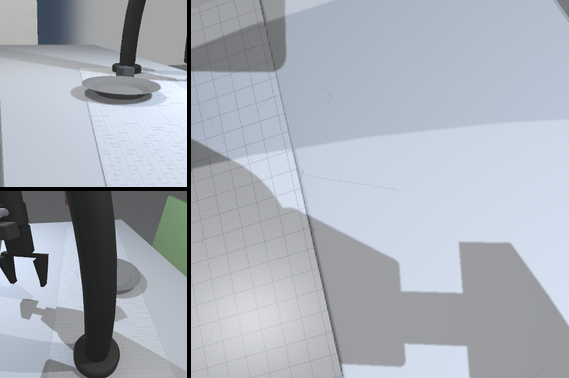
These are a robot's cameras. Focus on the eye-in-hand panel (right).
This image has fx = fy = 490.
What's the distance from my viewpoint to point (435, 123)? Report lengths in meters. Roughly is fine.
Its depth is about 0.20m.
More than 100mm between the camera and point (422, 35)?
Yep
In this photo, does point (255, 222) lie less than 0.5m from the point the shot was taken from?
Yep
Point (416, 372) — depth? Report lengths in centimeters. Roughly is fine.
I'd estimate 18cm.
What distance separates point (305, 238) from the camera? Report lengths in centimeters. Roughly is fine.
Roughly 21cm from the viewpoint.
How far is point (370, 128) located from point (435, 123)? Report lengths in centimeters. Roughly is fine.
My estimate is 3cm.
